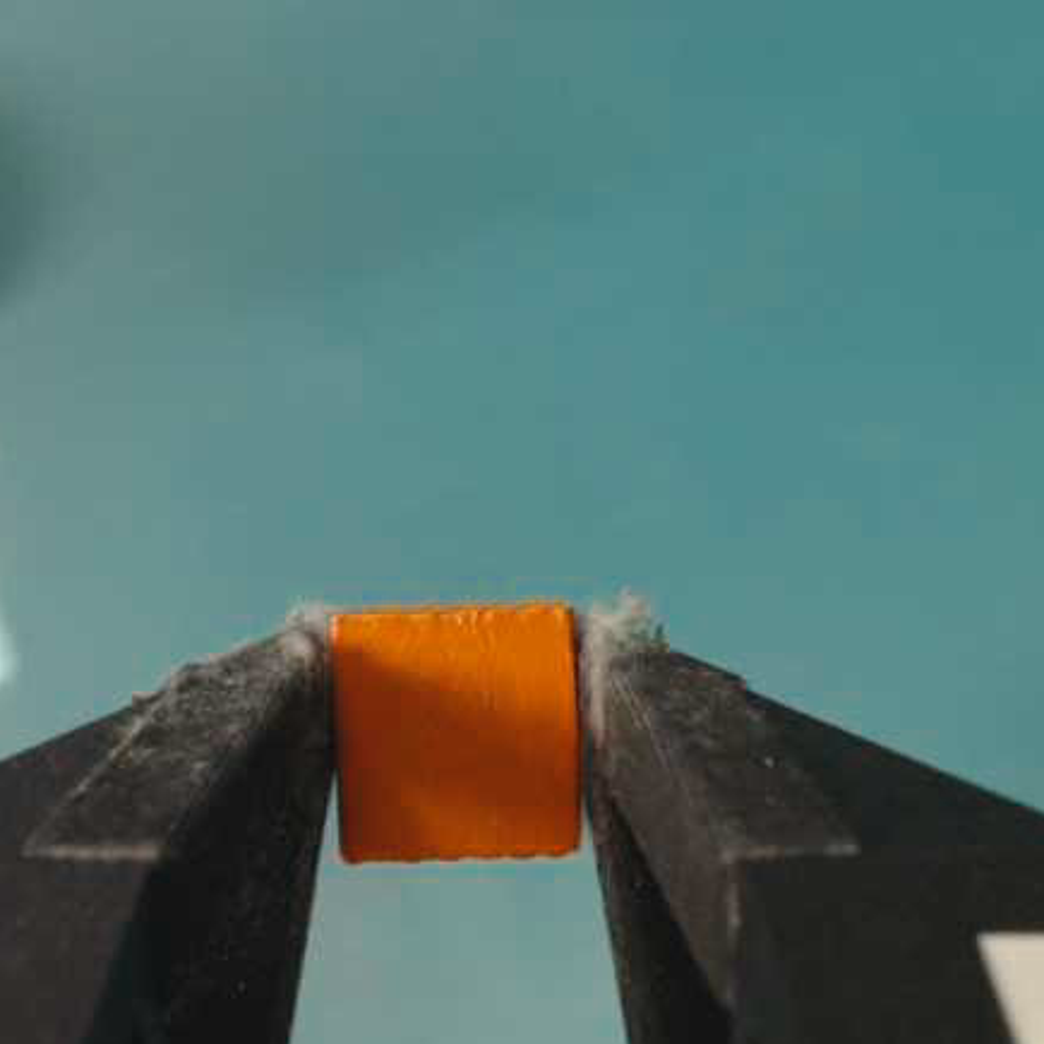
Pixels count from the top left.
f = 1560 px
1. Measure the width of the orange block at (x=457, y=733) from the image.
approx. 2.2 centimetres
